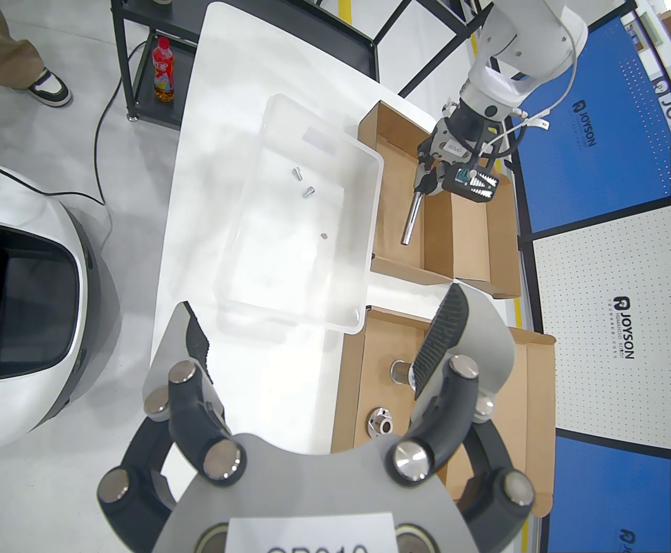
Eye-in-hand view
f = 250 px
Q: The tray at (374, 208) or the black rack at (158, 62), which one's closer?
A: the tray
Q: From where this photo was taken, how far away is pixel (431, 262)?
A: approximately 0.541 meters
Q: Estimate the camera's range to pixel (257, 109).
A: approximately 0.400 meters
Q: Checking: how far is pixel (90, 391) from my camera right now?
A: approximately 0.720 meters
Q: Along the camera's viewing axis, how much farther is pixel (292, 54) than pixel (225, 36)?
A: approximately 0.071 meters
Q: How far is pixel (577, 461) from me, looking through this camera?
A: approximately 0.831 meters
Q: How far does the camera sit from pixel (466, 51)?
A: approximately 2.193 meters
